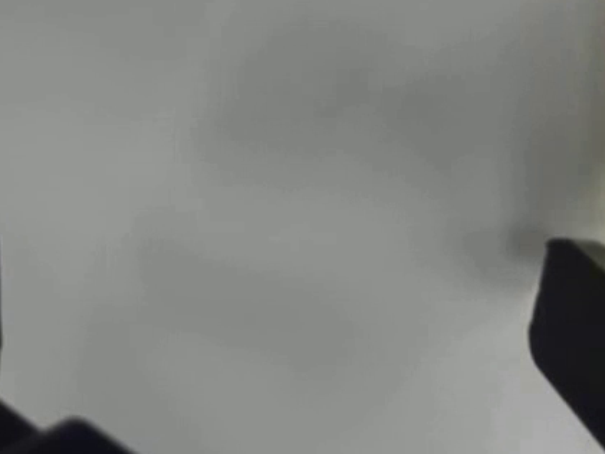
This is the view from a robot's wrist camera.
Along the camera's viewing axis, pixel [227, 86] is 0.159 metres out.
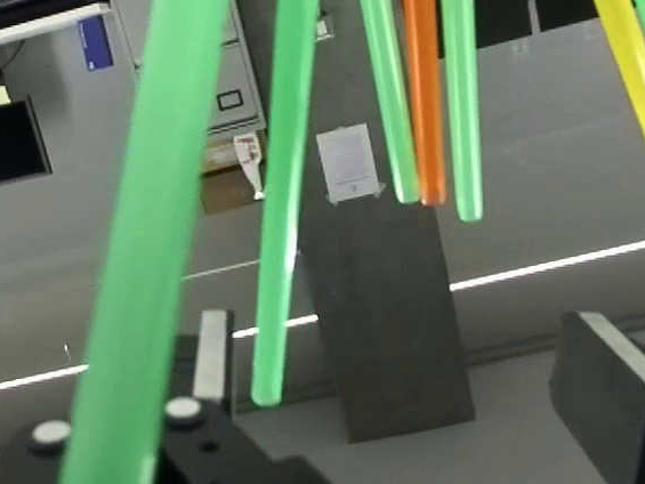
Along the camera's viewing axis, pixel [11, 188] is 3.568 metres out.
